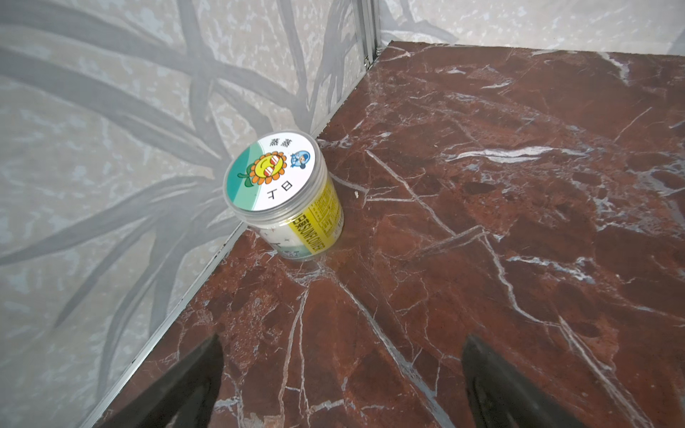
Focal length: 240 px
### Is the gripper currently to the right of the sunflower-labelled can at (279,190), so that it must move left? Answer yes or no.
Yes.

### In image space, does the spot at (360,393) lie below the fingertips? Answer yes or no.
Yes.

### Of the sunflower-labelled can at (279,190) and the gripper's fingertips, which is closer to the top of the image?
The sunflower-labelled can at (279,190).

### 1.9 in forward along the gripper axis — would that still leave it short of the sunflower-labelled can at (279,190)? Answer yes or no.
Yes.

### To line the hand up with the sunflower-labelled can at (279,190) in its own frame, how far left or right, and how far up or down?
Left by 1.8 in; up by 0.9 in.

